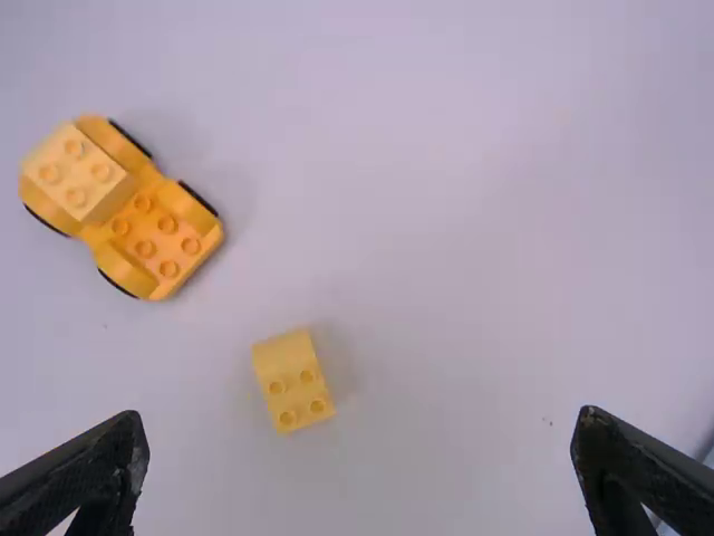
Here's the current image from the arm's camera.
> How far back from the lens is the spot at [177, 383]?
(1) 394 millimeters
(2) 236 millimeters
2
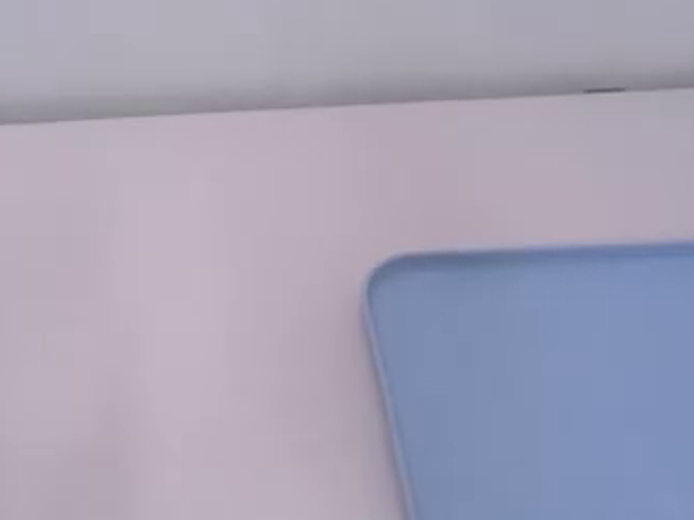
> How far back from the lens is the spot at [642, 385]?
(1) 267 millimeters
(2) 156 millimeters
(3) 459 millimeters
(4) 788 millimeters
3
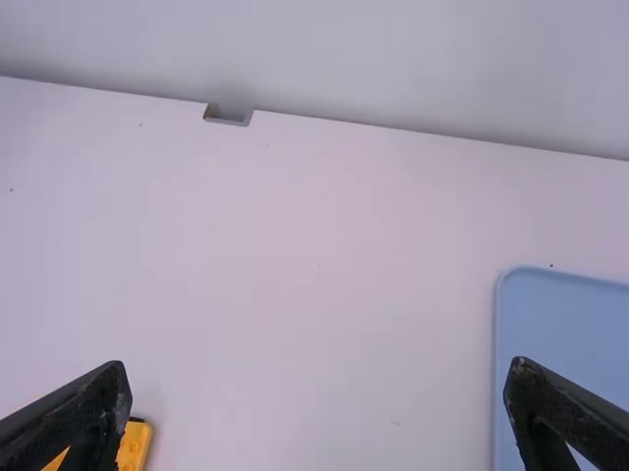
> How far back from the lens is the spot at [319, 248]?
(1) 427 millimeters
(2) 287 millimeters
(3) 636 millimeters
1
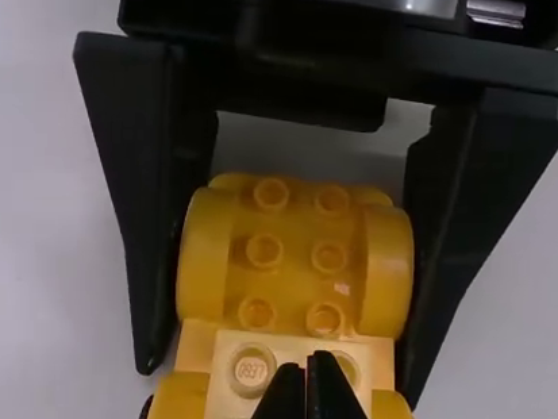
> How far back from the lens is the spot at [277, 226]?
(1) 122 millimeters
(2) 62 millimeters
1
